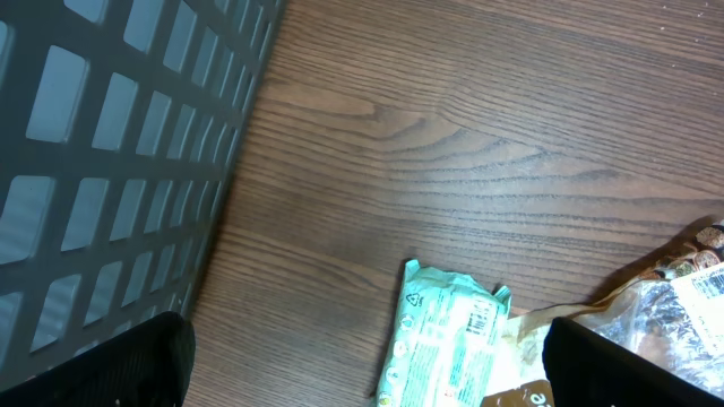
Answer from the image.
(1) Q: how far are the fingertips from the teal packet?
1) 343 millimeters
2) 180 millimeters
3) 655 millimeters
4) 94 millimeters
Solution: 2
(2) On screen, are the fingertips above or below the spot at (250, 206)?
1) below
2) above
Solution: 1
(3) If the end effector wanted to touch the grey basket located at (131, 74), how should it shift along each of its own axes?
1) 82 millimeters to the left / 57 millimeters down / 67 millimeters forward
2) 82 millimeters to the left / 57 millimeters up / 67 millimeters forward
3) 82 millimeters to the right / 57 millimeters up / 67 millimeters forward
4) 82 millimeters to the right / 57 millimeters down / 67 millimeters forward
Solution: 2
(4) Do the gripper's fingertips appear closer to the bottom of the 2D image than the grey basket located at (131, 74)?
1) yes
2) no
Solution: 1
